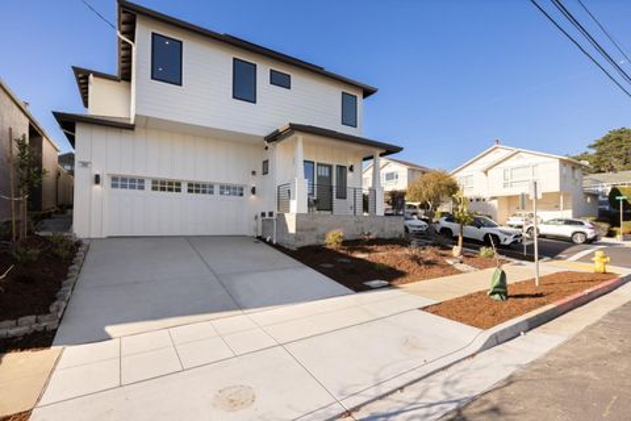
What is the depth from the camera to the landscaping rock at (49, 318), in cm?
459.6
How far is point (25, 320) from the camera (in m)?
4.43
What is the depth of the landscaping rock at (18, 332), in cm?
431.4
